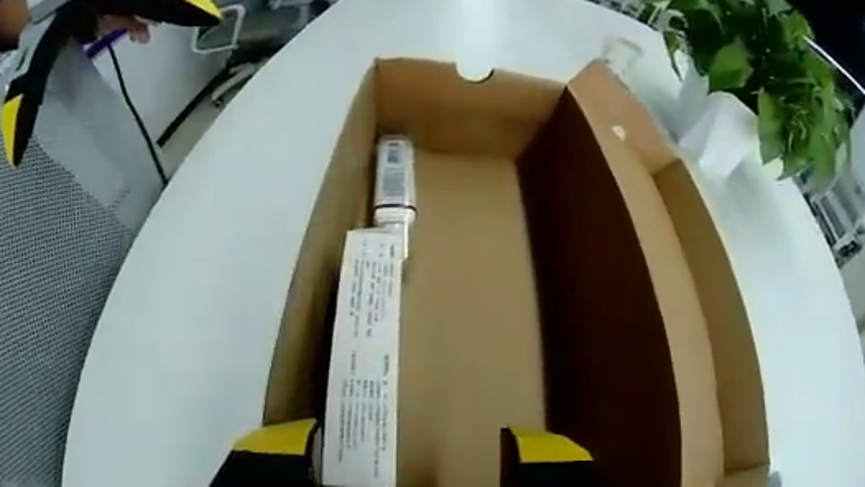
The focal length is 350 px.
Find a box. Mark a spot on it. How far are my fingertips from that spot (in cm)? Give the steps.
Where the fingertips would meet: at (440, 407), depth ~ 12.8 cm
Box: at (365, 344), depth ~ 13.6 cm
Forward = object depth - fingertip depth = 13.6 - 12.8 = 0.8 cm
Right of the fingertips ~ -3.0 cm
Down from the fingertips ~ -2.4 cm
Total distance = sqrt(forward**2 + right**2 + down**2) = sqrt(0.8**2 + (-3.0)**2 + (-2.4)**2) = 3.9 cm
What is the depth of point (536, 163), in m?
0.28
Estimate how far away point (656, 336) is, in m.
0.12
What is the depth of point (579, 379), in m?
0.18
